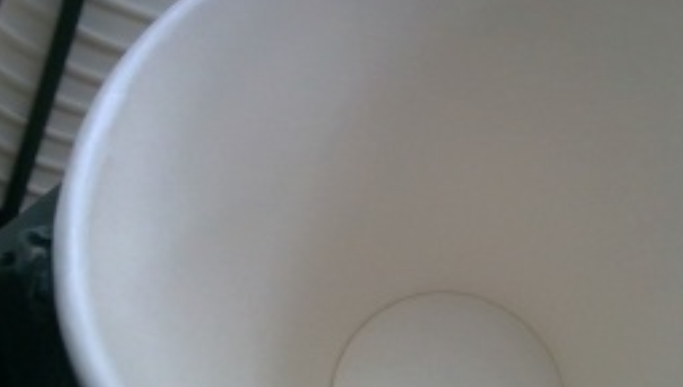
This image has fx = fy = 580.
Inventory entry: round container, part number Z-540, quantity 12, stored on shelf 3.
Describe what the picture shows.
A close-up view into an empty, pale round container with a circular base, with a dark object and a ridged light surface at the left edge.
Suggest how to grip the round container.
Gently, by its rim or sides
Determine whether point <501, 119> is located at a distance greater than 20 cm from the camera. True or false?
false
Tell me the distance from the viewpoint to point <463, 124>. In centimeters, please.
10.8 cm
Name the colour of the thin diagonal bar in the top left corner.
Black
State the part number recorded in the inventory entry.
Z-540
